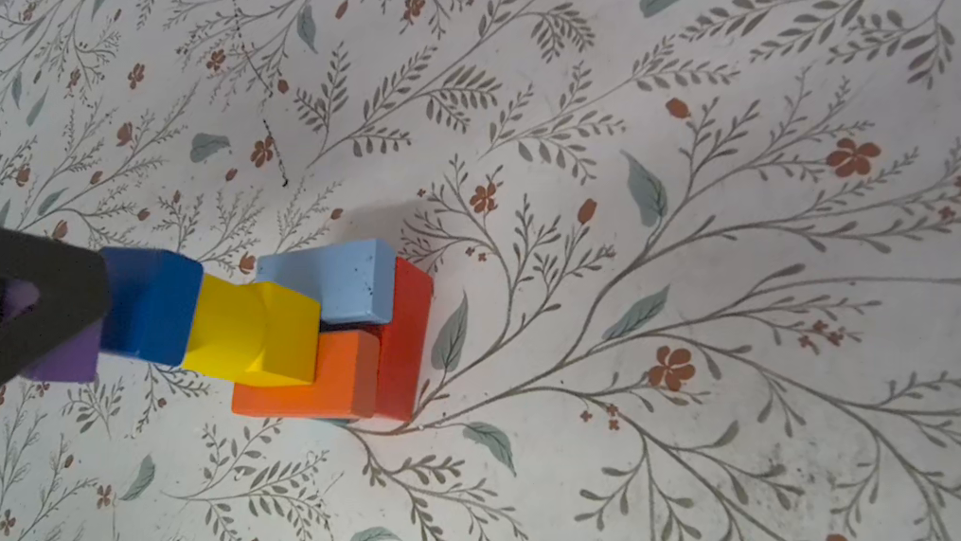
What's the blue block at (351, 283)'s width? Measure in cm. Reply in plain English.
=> About 3.0 centimetres, judging by the image.
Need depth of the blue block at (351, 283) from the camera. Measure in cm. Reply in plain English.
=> Looks like 24.3 centimetres.
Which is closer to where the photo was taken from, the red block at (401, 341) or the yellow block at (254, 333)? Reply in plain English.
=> The yellow block sits closer.
